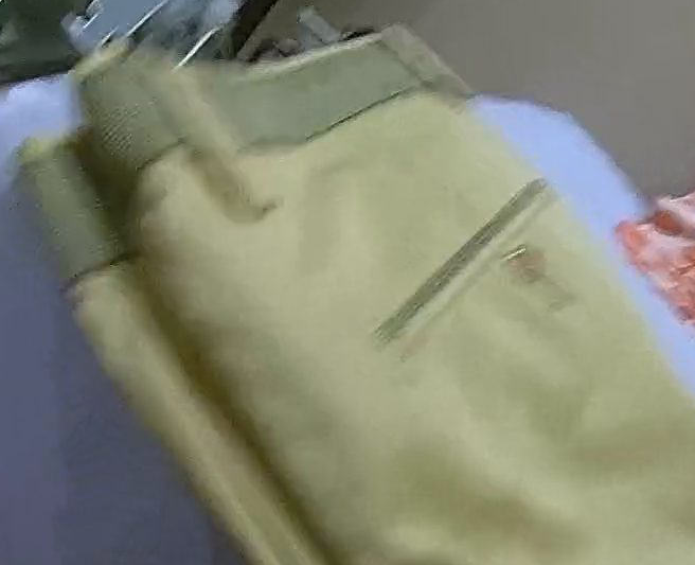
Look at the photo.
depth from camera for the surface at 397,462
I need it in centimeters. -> 11.5 cm
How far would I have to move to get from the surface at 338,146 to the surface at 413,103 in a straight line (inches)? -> 2.0 in
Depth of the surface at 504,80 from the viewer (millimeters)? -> 683 mm
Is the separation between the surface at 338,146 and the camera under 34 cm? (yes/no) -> yes
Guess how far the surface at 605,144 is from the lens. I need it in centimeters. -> 64.2 cm
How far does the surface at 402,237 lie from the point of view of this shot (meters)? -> 0.177 m
